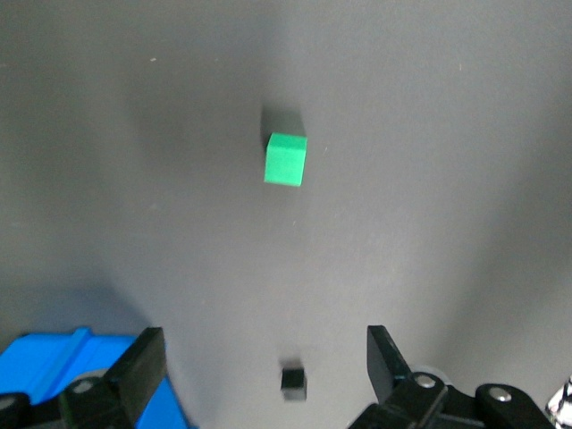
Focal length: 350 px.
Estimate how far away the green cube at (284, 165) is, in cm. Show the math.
True size ≈ 4.6 cm
Opposite edges: (282, 184), (288, 135)
Size in pixels = sqrt((288 - 282)^2 + (184 - 135)^2) = 49 px
Distance = focal length * true size / size in pixels = 350 * 4.6 / 49 = 32.9 cm
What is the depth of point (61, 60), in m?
0.313
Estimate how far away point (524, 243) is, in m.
0.381
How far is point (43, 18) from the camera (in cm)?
29.5
